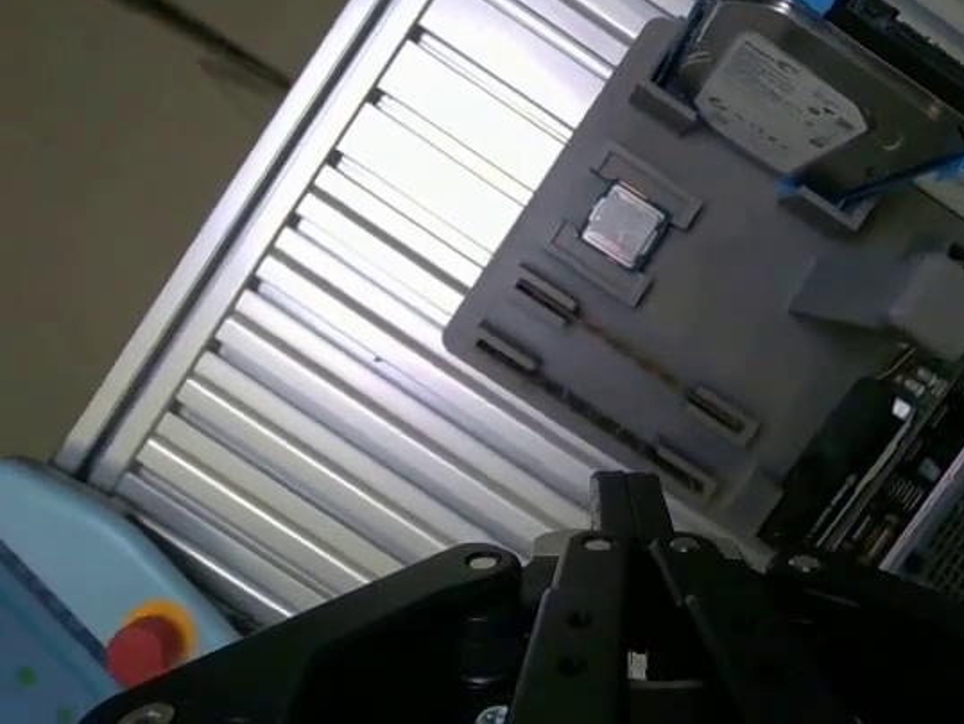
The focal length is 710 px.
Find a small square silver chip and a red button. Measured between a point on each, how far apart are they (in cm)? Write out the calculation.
Small square silver chip: at (622, 230), depth ≈ 35.7 cm
Red button: at (146, 647), depth ≈ 33.2 cm
Gap across the image ≈ 30.3 cm
Depth gap = 35.7 − 33.2 = 2.5 cm
Total distance = √(gap across the image² + depth gap²) = √(30.3² + 2.5²) = 30.4 cm
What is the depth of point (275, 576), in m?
0.384
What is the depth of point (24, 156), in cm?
112.8
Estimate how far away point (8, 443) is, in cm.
117.2
